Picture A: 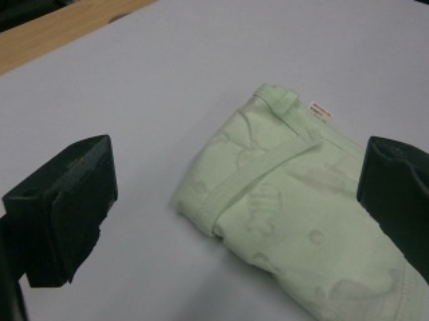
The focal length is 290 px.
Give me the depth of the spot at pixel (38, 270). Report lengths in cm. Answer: 7 centimeters
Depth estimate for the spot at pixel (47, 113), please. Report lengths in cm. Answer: 22 centimeters
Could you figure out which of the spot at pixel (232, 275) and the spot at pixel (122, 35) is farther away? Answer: The spot at pixel (122, 35)
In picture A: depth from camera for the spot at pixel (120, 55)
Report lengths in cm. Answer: 27 centimeters
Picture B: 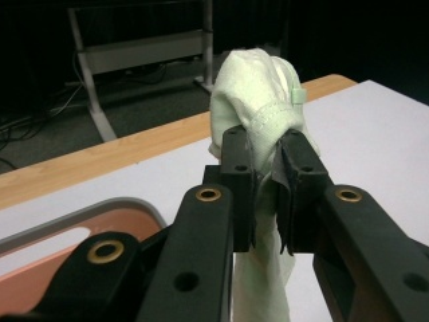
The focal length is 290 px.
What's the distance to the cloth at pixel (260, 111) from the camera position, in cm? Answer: 10 centimeters
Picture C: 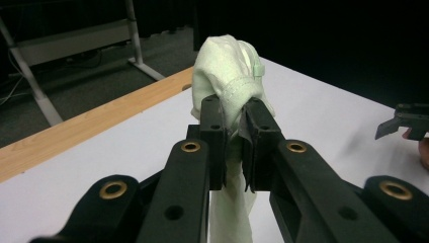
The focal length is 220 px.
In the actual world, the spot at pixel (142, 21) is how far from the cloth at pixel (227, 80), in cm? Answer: 251 centimeters
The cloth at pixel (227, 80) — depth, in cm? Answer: 11 centimeters
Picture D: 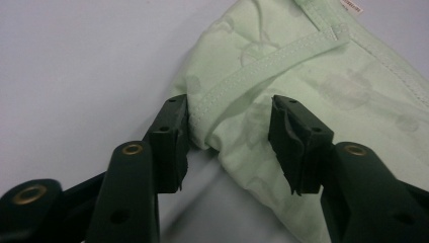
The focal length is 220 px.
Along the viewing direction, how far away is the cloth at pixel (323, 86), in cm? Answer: 10 centimeters
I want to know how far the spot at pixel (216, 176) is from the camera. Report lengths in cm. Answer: 10 centimeters
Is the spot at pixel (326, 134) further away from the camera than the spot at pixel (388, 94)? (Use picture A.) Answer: No
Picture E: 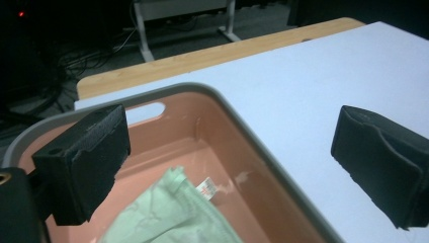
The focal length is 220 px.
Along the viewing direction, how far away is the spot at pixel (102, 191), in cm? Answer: 7 centimeters
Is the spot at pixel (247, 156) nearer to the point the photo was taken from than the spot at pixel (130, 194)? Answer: Yes
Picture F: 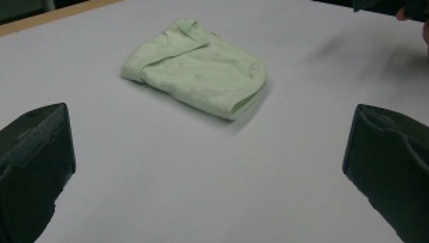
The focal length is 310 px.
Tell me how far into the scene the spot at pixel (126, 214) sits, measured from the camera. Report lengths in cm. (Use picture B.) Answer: 27 centimeters
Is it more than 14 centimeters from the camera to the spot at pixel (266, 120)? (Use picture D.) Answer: No
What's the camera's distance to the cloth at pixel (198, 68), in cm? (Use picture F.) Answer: 30 centimeters
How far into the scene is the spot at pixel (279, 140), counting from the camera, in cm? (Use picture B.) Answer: 10 centimeters
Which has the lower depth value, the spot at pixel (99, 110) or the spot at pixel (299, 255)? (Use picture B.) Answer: The spot at pixel (299, 255)
